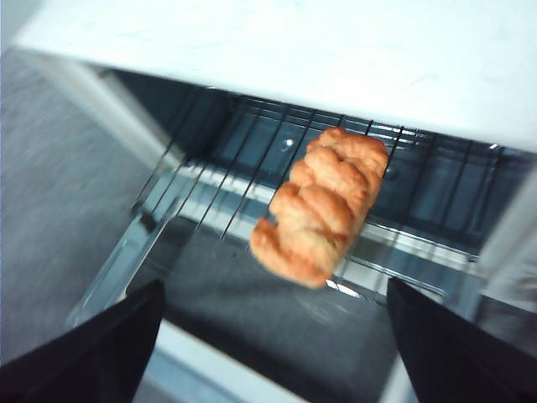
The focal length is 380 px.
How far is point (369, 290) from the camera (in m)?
0.308
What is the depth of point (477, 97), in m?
0.125
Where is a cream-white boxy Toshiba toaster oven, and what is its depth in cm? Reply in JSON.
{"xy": [170, 87], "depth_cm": 32.8}
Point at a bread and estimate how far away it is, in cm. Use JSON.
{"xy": [320, 209], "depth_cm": 21.2}
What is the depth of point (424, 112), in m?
0.130
